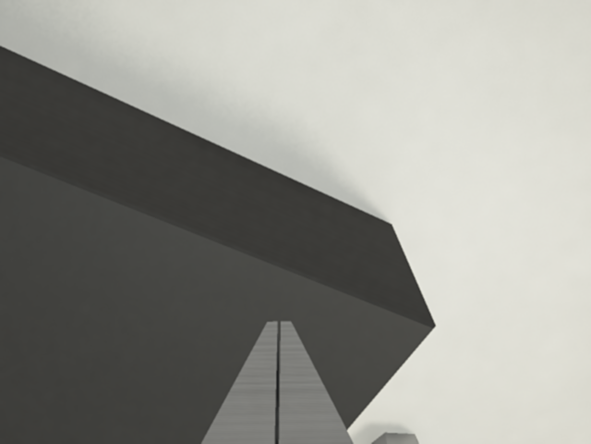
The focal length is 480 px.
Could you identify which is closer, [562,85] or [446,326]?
[562,85]

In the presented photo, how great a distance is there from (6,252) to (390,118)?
0.451ft

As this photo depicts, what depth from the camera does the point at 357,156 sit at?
0.194 meters

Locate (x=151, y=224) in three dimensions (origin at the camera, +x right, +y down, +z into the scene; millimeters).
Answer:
(-39, 1, 129)

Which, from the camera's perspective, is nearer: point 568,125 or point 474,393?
point 568,125

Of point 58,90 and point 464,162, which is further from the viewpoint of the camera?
point 464,162

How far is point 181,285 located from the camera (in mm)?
140

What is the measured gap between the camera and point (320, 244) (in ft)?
0.527

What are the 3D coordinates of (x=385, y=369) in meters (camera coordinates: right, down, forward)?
(0.030, 0.050, 0.161)

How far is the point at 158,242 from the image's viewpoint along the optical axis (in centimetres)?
13.2

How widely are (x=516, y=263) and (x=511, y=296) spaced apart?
0.020m

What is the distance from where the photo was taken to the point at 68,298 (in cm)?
14.0

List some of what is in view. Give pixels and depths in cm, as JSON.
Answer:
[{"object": "box", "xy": [171, 273], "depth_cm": 13.8}]

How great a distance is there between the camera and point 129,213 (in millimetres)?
127

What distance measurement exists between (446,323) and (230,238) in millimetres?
148

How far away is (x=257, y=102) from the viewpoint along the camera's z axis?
0.181 m

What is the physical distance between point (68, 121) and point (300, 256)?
0.269ft

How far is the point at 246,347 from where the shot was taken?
0.153 meters
